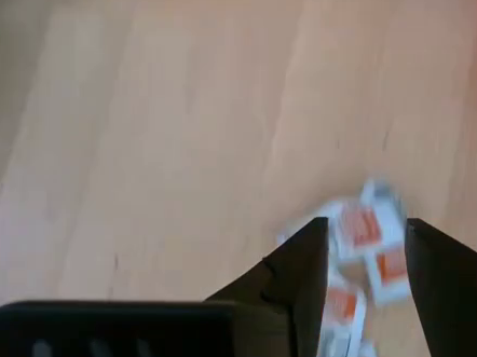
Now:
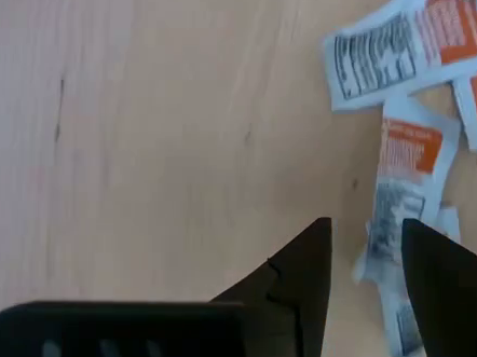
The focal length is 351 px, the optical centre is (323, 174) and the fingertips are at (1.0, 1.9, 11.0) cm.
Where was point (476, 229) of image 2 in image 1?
[387, 355]
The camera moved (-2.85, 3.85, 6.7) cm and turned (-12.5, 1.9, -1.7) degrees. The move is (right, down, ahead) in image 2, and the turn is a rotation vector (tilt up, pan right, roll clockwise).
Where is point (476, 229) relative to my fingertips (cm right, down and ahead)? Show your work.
In image 1: (387, 355)
Lens distortion: small
Corrected for the turn = (387, 355) rotated by (12.5, -1.9, 1.7) degrees = (366, 267)
Shift in x = 366 - 476 = -110 px
Pixels from centre = 366 - 323 = 43 px
Depth = (focal length · move right - pixels from centre · move ahead) / shift = (351 · (-2.85) - 43 · 6.7) / (-110) = (-1000.35 - 288.1) / (-110) = -1288.45 / (-110) = 11.7 cm
Right of the camera = (x - centre x) · depth / focal length = (476 - 323) · 11.7 / 351 = 5.1 cm
Down from the camera = (y - centre y) · depth / focal length = (229 - 174) · 11.7 / 351 = 1.8 cm
Offset = (right, down, depth) - fingertips = (5.1, 1.8, 11.7) - (1.0, 1.9, 11.0) = (4.1, -0.1, 0.7) cm
If I closed now, would that point be between the fingertips? maybe
